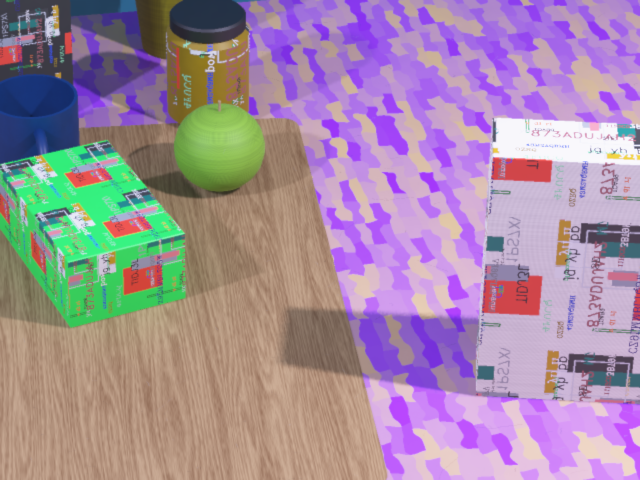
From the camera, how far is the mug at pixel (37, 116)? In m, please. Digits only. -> 2.21
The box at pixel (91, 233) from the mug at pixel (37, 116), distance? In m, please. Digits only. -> 0.25
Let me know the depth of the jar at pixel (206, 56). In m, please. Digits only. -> 2.22
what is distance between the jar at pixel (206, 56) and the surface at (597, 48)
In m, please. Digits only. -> 0.44
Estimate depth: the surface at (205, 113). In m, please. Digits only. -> 2.15
